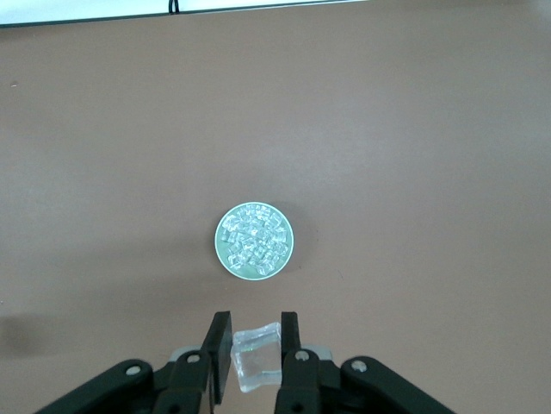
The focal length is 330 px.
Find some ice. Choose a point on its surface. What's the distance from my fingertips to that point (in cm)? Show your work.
Where the fingertips would meet: at (255, 329), depth ≈ 16.4 cm
Ice: at (256, 347), depth ≈ 16.2 cm
Ahead = object depth - fingertip depth = 16.2 - 16.4 = -0.2 cm
Right of the fingertips ≈ 0.1 cm
Down from the fingertips ≈ 0.8 cm
Distance = √(ahead² + right² + down²) = √((-0.2)² + 0.1² + 0.8²) = 0.8 cm
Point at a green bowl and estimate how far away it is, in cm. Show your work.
Location: (247, 272)
Edges: (214, 241), (293, 241)
Size in pixels = 293 - 214 = 79 px
Actual size ≈ 13.6 cm
Depth = focal length · actual size / size in pixels = 330 · 13.6 / 79 = 56.8 cm
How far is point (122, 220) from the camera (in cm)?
61.2
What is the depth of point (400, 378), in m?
0.10
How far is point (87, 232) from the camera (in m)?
0.61
